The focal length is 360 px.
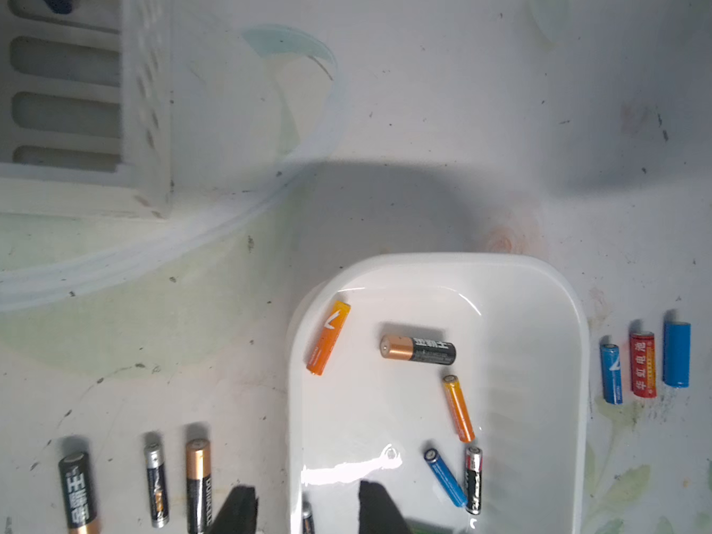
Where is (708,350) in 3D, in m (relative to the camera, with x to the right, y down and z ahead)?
(0.299, 0.068, 0.351)

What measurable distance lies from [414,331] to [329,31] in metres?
0.18

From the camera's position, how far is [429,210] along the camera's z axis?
9.58 inches

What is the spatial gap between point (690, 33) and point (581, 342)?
0.27m

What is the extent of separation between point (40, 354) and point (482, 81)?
30.4cm

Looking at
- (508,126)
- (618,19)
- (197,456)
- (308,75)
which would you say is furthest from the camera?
(618,19)

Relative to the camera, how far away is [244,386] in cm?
20.3

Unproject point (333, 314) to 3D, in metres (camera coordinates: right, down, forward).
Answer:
(-0.016, 0.028, 0.217)

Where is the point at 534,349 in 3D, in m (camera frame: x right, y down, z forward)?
(0.107, 0.048, 0.235)

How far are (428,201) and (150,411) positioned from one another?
206 mm

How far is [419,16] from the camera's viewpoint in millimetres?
236

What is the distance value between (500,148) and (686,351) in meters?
0.22

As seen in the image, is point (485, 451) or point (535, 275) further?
point (485, 451)

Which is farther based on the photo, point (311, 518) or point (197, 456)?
point (311, 518)

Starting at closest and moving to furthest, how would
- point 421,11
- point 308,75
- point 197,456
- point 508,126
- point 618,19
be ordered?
point 197,456, point 308,75, point 421,11, point 508,126, point 618,19

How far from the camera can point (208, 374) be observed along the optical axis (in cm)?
19.5

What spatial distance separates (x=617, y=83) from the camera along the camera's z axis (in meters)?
0.30

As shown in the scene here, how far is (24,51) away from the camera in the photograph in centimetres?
15.5

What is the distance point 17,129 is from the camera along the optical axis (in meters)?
0.15

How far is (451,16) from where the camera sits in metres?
0.24

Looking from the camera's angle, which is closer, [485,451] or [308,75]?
[308,75]

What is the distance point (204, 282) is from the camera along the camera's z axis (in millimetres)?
192

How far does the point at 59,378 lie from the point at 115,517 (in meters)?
0.08
